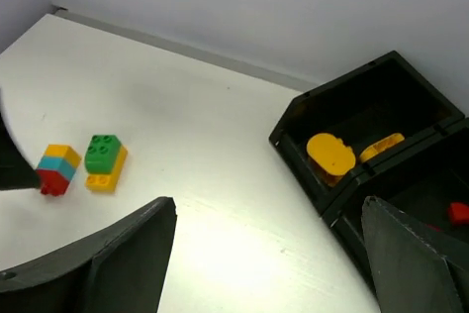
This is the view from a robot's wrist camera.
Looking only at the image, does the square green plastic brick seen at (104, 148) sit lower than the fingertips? no
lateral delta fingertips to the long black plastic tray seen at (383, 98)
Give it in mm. right: 152 mm
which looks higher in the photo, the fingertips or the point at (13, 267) the fingertips
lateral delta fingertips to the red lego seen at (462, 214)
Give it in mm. right: 205 mm
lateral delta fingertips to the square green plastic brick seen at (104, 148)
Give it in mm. left: 205 mm
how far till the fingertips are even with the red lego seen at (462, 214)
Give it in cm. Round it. 14 cm
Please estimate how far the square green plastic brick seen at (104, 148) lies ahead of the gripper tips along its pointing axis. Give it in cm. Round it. 24 cm
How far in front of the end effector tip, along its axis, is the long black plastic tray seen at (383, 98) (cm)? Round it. 31 cm
